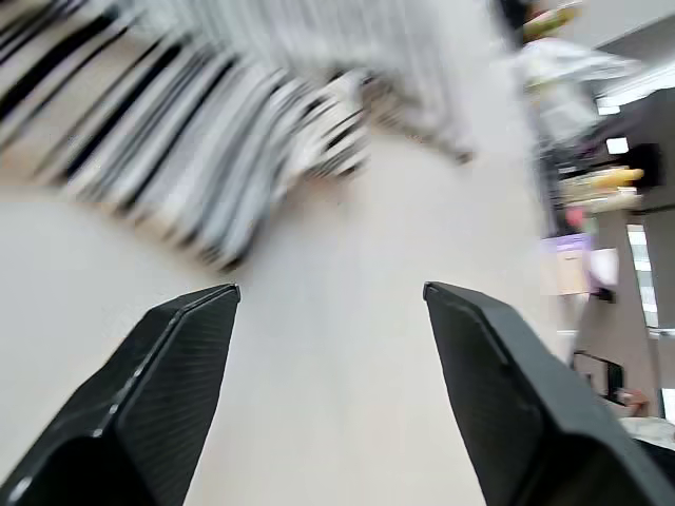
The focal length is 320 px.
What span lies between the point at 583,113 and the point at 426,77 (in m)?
0.73

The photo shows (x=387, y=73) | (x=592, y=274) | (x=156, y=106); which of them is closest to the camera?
(x=156, y=106)

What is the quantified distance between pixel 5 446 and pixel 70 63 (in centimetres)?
11.7

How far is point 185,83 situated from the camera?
0.13 m

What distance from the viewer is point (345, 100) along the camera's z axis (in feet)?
0.62

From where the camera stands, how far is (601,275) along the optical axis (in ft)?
2.12

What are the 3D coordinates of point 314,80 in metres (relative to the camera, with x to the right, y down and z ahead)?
(-0.011, -0.108, 0.181)

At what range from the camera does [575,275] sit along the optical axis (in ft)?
2.12

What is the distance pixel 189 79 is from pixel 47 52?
0.05 m

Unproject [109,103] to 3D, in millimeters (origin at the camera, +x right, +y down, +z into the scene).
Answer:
(-78, -58, 110)

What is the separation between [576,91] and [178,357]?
41.07 inches

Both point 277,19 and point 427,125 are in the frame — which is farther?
point 427,125

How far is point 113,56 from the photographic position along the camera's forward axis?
0.11m

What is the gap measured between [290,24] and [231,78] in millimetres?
63

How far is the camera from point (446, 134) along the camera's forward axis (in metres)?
0.33

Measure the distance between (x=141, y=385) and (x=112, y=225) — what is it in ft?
0.25

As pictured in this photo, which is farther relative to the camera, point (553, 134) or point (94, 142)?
point (553, 134)

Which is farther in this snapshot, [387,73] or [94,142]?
[387,73]

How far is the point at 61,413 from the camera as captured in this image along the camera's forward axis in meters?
0.05

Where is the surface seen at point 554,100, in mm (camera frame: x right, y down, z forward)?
(548, -429, 798)

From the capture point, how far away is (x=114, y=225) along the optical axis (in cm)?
10.9

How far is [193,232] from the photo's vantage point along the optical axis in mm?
123

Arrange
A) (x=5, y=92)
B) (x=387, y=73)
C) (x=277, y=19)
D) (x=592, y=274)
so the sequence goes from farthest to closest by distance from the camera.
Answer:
(x=592, y=274)
(x=387, y=73)
(x=277, y=19)
(x=5, y=92)
